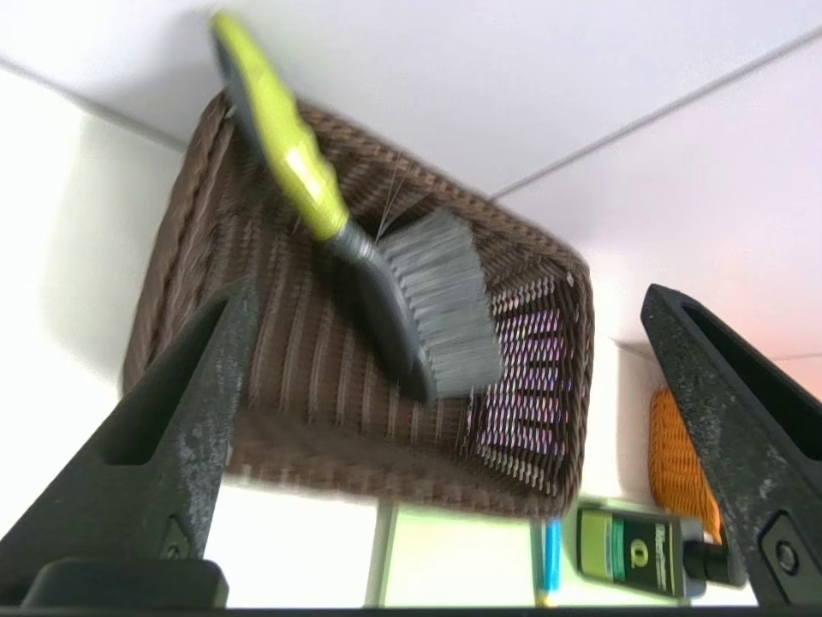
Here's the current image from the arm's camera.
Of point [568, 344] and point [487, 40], point [568, 344] is lower.
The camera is 36 centimetres above the table.
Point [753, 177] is 24 centimetres above the table.
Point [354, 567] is 0 centimetres above the table.
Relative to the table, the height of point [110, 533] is 29 centimetres.
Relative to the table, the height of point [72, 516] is 28 centimetres.
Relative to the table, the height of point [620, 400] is 0 centimetres.
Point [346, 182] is 8 centimetres above the table.
